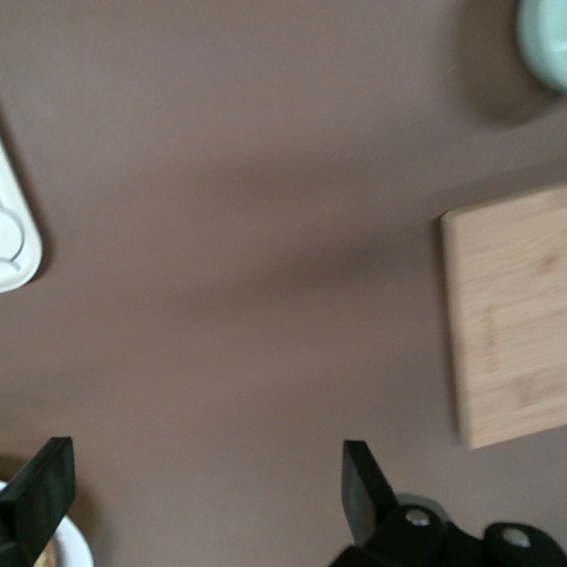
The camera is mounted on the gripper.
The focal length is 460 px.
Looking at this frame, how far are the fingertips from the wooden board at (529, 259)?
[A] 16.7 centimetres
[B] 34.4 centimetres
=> [B]
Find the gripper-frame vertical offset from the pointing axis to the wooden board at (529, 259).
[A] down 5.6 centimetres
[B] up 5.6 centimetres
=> [B]
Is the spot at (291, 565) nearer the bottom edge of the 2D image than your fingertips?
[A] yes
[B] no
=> [A]
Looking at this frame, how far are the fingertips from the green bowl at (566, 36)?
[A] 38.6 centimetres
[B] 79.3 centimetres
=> [A]
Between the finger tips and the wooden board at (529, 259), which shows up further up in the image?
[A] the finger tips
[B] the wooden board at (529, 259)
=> [B]
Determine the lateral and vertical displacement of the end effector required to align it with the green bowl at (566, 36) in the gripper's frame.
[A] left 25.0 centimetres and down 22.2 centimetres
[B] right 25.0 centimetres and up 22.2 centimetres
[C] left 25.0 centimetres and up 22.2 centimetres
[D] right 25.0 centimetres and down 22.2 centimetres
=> [B]
